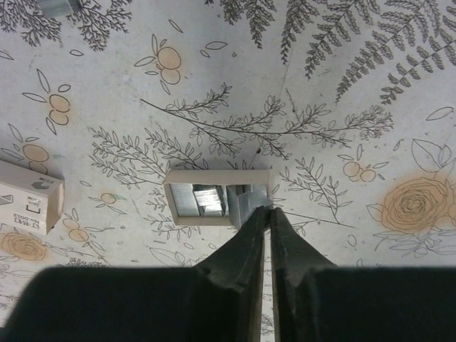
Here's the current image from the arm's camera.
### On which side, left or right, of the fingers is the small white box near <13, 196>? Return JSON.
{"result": "left"}

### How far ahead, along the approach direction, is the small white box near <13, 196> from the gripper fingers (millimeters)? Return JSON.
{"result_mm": 12}

